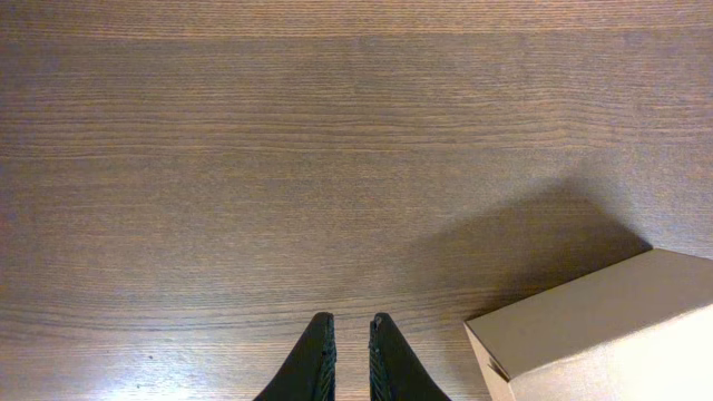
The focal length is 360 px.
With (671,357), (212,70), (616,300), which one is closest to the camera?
(671,357)

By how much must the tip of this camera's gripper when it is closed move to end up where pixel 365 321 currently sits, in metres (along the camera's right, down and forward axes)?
(0.009, 0.078, 0.242)

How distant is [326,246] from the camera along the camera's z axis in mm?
334

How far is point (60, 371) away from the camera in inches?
13.27

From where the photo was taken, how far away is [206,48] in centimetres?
32.4

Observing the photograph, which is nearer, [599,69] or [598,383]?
[598,383]

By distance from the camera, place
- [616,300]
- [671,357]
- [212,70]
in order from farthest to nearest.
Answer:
[212,70] → [616,300] → [671,357]

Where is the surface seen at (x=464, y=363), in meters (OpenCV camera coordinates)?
(0.100, 0.153, 0.340)

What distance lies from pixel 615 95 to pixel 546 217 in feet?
0.423

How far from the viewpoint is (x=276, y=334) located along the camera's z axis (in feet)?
1.107

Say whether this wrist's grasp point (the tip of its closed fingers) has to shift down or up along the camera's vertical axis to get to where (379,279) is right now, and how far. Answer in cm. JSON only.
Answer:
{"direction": "down", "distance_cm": 3.8}

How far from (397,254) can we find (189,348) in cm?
21.3

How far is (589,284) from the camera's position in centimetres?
31.8

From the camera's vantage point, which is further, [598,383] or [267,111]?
[267,111]

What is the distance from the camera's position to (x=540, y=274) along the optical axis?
1.105ft

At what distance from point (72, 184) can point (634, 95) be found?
52.3cm

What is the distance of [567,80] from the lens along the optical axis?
1.078 ft

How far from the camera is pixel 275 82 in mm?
326

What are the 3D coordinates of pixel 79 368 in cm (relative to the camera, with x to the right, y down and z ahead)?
(-26.2, 15.7, 33.7)

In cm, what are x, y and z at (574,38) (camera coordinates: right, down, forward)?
(19.8, -14.9, 32.7)

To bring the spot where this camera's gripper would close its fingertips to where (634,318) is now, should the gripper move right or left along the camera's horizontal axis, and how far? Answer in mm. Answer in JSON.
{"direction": "right", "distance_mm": 195}

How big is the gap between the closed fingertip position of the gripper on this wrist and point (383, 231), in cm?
23.9

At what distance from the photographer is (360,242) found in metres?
0.334

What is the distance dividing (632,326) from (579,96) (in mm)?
202

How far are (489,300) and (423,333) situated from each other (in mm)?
69

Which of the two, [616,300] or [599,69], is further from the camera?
[599,69]

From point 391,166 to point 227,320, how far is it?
0.209m
